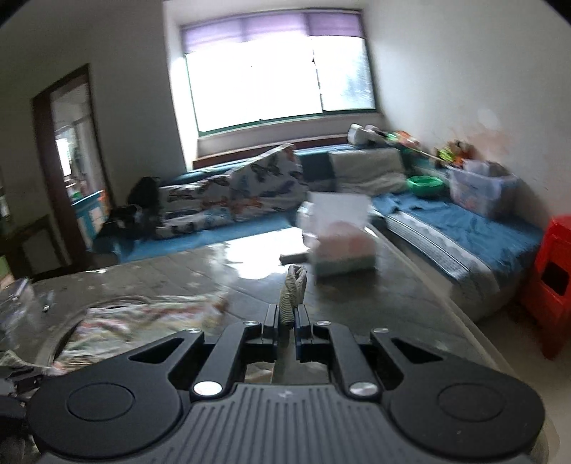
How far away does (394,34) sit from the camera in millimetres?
1812

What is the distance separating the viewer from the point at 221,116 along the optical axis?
2.619m

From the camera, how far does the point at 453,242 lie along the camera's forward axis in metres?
1.091

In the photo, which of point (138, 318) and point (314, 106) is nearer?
point (138, 318)

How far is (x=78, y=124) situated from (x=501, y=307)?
5477 millimetres

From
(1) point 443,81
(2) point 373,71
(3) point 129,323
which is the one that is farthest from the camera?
(2) point 373,71

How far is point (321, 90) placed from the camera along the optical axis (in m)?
2.602

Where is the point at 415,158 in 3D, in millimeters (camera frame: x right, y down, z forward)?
(1139, -780, 2036)

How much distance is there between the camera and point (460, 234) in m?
1.132

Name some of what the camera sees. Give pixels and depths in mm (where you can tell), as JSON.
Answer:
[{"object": "sleeve", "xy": [292, 296]}, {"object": "clear storage bin", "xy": [481, 192]}, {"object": "tissue box", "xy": [339, 239], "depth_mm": 461}, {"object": "window", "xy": [278, 71]}, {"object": "red plastic stool", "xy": [553, 286]}]

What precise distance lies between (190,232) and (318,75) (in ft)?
7.332

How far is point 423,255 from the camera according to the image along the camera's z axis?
120.0cm

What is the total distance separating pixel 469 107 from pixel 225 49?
248.6cm

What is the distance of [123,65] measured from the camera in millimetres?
1594

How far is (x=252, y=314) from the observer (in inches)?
16.16

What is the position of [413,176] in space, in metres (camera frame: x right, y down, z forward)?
(1.073, -0.600, 1.988)

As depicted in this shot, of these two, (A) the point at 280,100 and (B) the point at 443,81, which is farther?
(A) the point at 280,100

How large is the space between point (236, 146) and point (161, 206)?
1.090m
